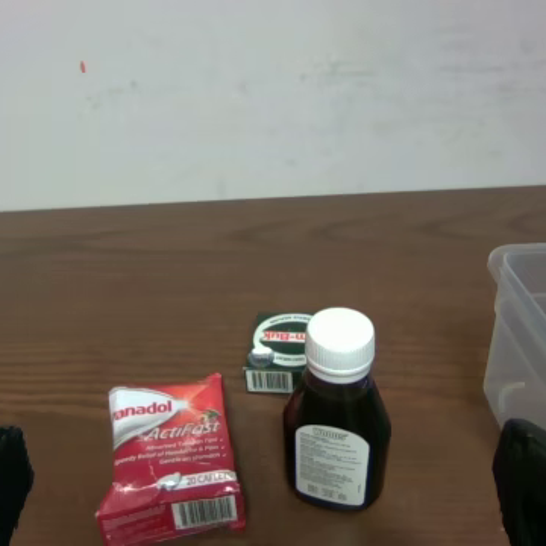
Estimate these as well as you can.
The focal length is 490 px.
Operator: How wide does the white cap measure (m)? Answer in JSON.
Robot: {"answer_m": 0.029}
Operator: For this image, determine the depth of the white cap. In m, please. Answer in JSON.
Robot: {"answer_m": 0.214}
